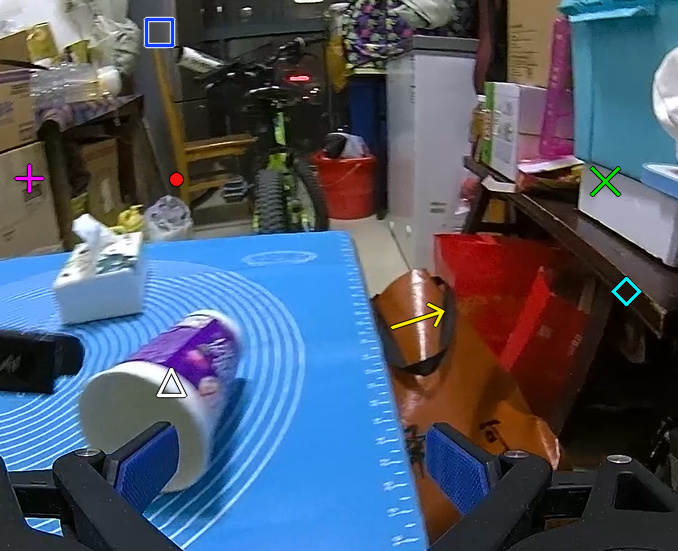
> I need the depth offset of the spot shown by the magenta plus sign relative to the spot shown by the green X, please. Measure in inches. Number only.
20.6
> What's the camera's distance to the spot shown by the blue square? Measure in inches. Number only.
84.7
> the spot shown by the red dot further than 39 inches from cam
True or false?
true
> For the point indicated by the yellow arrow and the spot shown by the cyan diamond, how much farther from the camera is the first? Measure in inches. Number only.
7.9
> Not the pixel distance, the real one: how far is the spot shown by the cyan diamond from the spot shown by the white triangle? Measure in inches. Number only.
20.3
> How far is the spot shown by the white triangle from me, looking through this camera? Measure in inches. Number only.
8.7
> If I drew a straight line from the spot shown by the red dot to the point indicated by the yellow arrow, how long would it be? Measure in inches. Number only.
68.2
